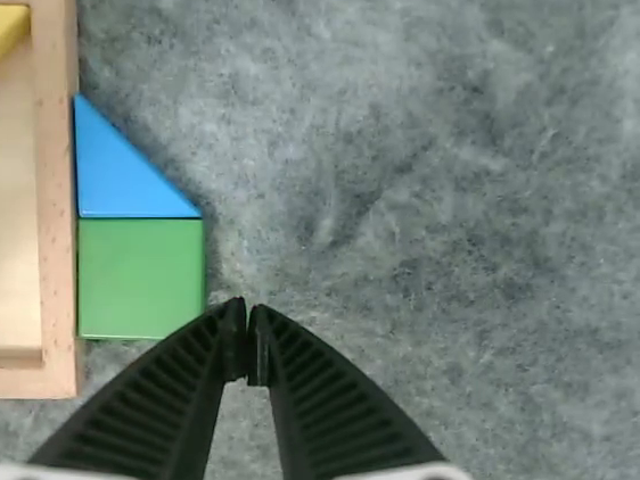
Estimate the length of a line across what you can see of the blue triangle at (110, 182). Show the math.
Physical size ≈ 2.5 cm
Endpoints: (80, 213), (140, 153)
Size in pixels = √((140 − 80)² + (213 − 153)²) = 85 px
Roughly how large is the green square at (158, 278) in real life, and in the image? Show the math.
Physical size ≈ 3.6 cm
Endpoints: (79, 278), (203, 278)
Size in pixels = 203 − 79 = 124 px
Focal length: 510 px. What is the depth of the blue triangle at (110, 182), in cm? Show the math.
Distance from the camera = focal length × physical size / size in pixels = 510 × 2.5 / 85 = 15.0 cm
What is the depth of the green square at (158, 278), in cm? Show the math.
Distance from the camera = focal length × physical size / size in pixels = 510 × 3.6 / 124 = 14.8 cm
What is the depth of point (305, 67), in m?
0.152
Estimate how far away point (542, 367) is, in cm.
16.1
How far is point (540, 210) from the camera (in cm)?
15.6
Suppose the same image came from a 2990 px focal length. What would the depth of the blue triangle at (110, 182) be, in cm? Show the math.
Distance from the camera = focal length × physical size / size in pixels = 2990 × 2.5 / 85 = 87.9 cm
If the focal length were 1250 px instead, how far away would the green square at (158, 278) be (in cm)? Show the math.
Distance from the camera = focal length × physical size / size in pixels = 1250 × 3.6 / 124 = 36.3 cm
